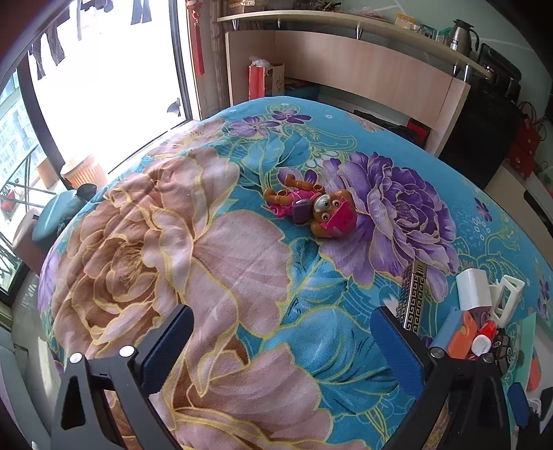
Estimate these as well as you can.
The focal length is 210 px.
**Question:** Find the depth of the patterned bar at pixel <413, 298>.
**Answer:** 142 millimeters

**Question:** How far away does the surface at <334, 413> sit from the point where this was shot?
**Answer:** 110 millimeters

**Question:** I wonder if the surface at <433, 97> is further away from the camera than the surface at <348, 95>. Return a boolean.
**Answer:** false

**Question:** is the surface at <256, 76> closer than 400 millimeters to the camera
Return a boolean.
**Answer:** false

